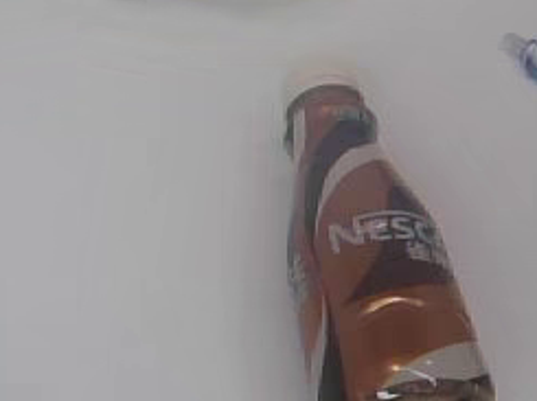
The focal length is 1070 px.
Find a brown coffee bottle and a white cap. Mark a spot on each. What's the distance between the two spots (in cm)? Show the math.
Brown coffee bottle: at (384, 325), depth ≈ 34.3 cm
White cap: at (312, 73), depth ≈ 43.5 cm
Offset in the image plane ≈ 9.3 cm
Depth offset = 43.5 - 34.3 = 9.2 cm
Straight-line distance = sqrt(offset in the image plane^2 + depth offset^2) = sqrt(9.3^2 + 9.2^2) = 13.1 cm
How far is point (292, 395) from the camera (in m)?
0.392
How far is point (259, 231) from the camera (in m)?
0.438
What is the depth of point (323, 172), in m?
0.396
